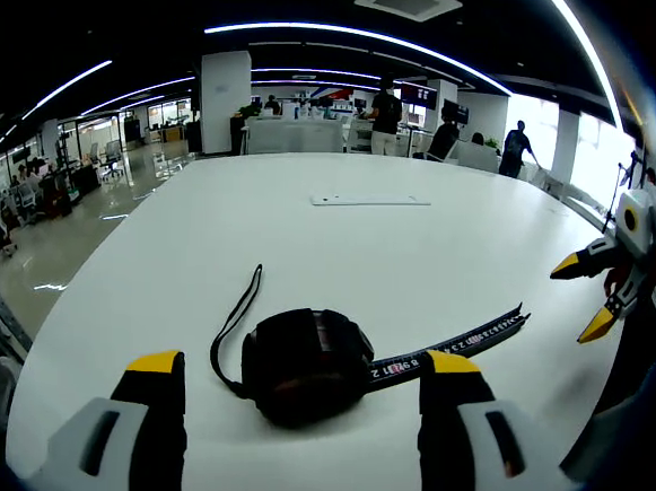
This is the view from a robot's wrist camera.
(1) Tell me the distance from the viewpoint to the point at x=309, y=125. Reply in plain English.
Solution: Relative to the camera, the point at x=309, y=125 sits at a depth of 1.03 metres.
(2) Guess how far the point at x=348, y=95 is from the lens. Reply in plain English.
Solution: From the viewpoint of this photo, the point at x=348, y=95 is 5.41 metres away.
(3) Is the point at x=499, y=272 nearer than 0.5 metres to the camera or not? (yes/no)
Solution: Yes.
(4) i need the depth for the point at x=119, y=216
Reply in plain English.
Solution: The estimated depth of the point at x=119, y=216 from the camera is 2.03 metres.
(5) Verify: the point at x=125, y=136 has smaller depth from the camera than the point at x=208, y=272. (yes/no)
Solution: No.
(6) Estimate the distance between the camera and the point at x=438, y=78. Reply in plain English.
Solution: The camera is separated from the point at x=438, y=78 by 4.71 metres.
